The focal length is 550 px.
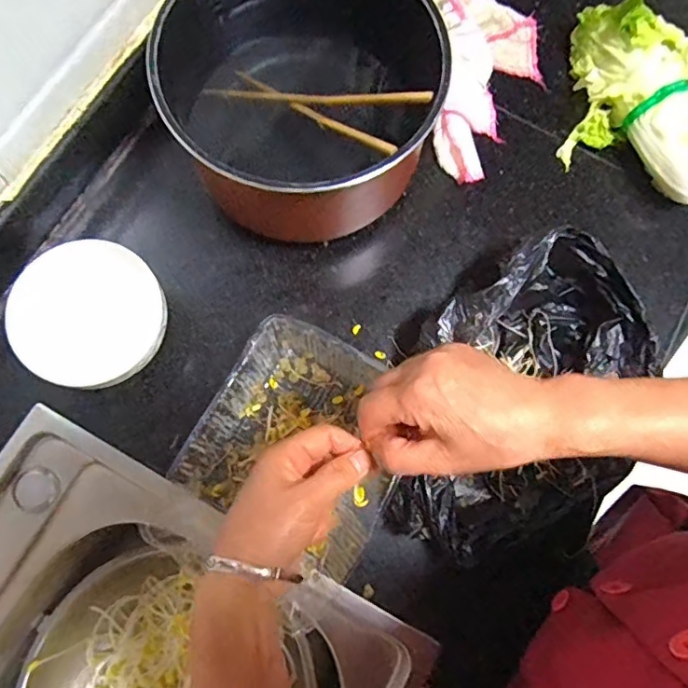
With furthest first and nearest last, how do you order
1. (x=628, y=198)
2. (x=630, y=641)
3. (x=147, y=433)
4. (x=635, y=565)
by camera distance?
(x=628, y=198) → (x=147, y=433) → (x=635, y=565) → (x=630, y=641)

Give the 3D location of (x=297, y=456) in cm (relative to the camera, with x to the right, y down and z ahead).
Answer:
(-2.9, 6.9, 33.8)

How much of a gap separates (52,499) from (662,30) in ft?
2.416

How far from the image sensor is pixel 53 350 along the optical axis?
1.465 feet

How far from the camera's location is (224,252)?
0.539 m

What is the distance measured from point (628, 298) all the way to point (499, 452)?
271 mm

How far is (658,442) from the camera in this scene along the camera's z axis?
0.952 feet

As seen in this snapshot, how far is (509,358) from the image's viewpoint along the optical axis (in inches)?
20.29

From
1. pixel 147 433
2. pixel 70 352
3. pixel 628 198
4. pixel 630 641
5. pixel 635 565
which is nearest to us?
pixel 630 641

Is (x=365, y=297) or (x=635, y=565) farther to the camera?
(x=365, y=297)

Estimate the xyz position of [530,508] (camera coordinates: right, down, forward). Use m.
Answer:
(0.162, 0.143, 0.474)

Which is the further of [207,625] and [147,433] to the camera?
[147,433]

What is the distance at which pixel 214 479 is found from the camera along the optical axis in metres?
0.479

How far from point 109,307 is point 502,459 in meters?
0.340

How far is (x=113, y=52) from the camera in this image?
50.0cm

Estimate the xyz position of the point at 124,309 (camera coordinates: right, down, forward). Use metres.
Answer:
(-0.186, -0.030, 0.462)

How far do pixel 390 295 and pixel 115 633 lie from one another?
0.465 meters

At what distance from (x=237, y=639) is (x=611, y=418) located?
0.234m

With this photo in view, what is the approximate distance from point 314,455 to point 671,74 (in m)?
0.513

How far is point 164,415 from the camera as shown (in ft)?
1.634

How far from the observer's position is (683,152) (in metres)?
0.519

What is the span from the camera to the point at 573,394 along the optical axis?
0.303 m

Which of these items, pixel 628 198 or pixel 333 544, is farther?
pixel 628 198
